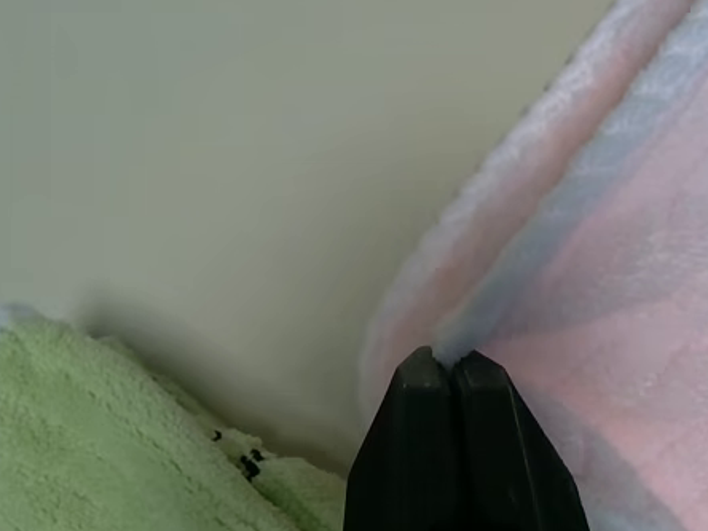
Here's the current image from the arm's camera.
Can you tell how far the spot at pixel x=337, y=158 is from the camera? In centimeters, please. 21.3
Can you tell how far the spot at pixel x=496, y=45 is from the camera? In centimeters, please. 20.1
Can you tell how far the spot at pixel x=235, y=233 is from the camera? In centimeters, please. 22.1
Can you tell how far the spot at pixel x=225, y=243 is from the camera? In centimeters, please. 22.2
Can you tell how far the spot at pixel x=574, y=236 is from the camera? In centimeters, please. 15.4
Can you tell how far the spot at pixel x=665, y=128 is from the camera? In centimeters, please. 14.9
